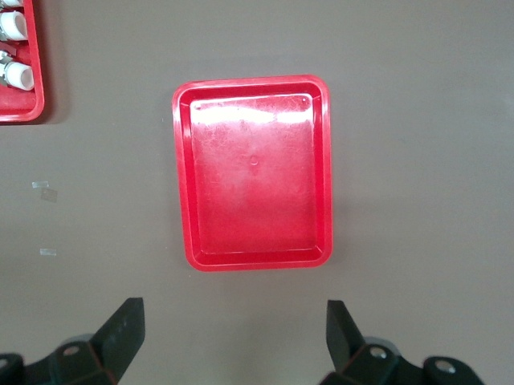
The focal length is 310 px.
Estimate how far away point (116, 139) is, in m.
0.563
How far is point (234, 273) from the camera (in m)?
0.594
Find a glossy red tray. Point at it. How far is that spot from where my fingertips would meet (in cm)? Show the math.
Where the fingertips would meet: at (238, 306), depth ~ 16.4 cm
Glossy red tray: at (252, 136), depth ~ 55.5 cm
Ahead = object depth - fingertip depth = 55.5 - 16.4 = 39.1 cm
Right of the fingertips ~ -0.1 cm
Down from the fingertips ~ -16.2 cm
Straight-line distance = sqrt(ahead**2 + right**2 + down**2) = sqrt(39.1**2 + (-0.1)**2 + (-16.2)**2) = 42.3 cm
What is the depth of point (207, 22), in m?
0.531
